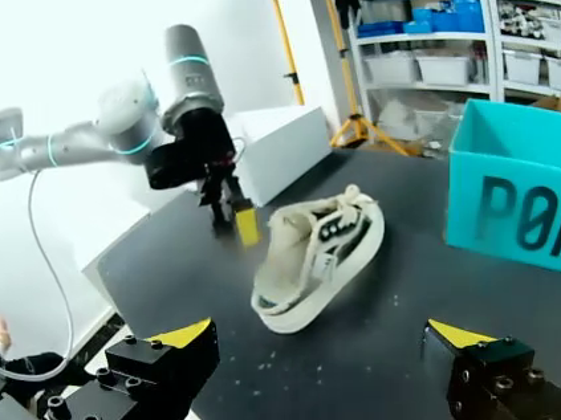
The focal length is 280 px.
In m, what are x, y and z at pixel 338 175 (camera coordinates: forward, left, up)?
(0.647, -0.135, 0.082)

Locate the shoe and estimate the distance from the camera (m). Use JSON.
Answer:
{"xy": [317, 257], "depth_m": 0.346}

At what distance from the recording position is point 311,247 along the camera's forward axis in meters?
0.338

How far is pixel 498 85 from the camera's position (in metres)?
1.421

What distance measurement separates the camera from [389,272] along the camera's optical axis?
14.31 inches

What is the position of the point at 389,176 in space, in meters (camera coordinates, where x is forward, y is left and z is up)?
(0.578, -0.235, 0.075)

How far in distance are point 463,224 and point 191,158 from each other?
0.363 m

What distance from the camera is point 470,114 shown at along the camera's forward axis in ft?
1.404

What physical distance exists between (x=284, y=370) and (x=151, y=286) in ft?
1.129

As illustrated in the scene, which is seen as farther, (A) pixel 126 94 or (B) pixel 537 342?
(A) pixel 126 94

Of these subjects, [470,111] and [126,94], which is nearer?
[126,94]

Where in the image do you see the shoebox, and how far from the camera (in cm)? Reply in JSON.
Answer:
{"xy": [559, 212], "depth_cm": 21.1}

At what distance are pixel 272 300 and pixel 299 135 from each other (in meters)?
0.448

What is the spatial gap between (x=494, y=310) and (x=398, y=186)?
0.336 metres

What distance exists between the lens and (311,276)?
13.54 inches

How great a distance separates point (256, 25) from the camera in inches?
73.77

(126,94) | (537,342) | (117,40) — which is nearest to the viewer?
(537,342)

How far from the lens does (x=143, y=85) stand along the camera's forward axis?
35.4cm

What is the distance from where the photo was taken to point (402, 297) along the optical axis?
12.63 inches
